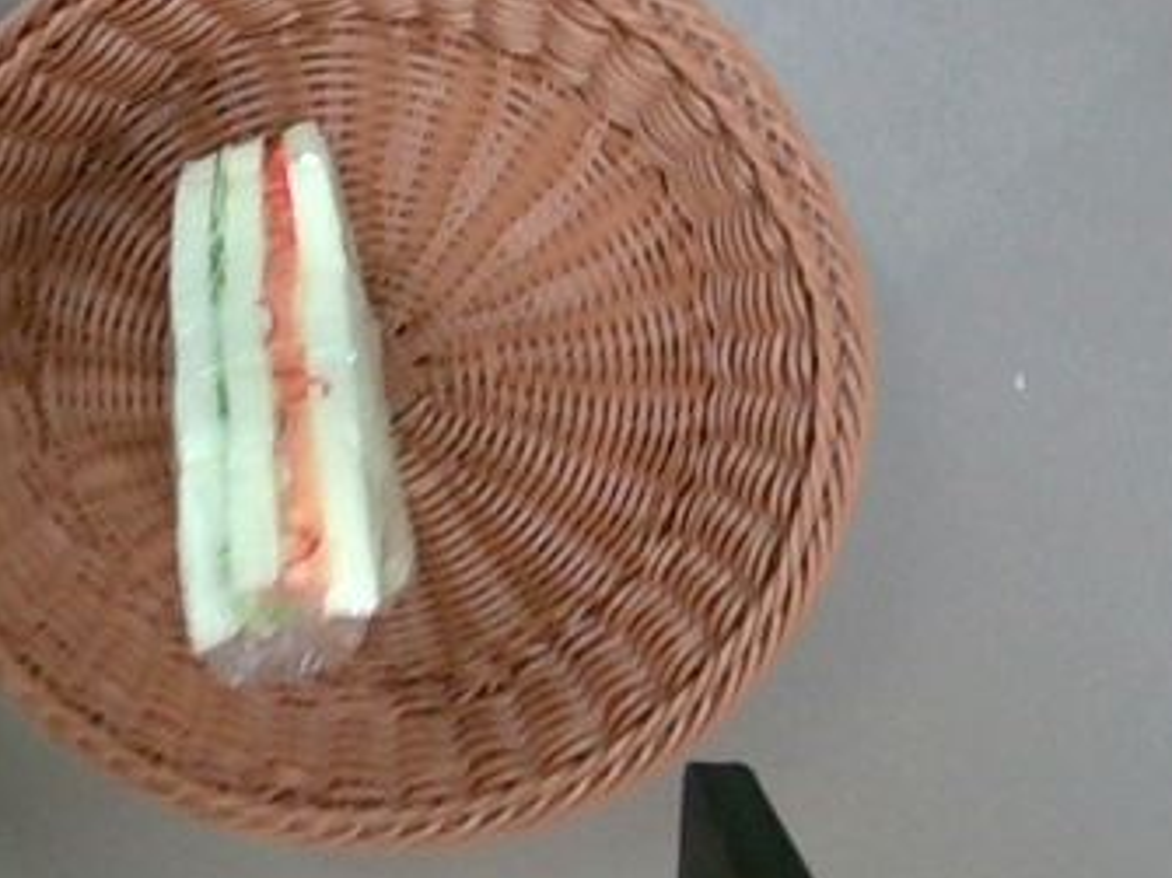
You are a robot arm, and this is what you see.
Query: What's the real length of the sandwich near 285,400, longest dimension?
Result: 15.2cm or so.
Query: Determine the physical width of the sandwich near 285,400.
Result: It measures about 5.6cm.
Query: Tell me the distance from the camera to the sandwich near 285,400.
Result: 35.3cm.
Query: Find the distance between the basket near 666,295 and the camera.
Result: I'd estimate 42.4cm.
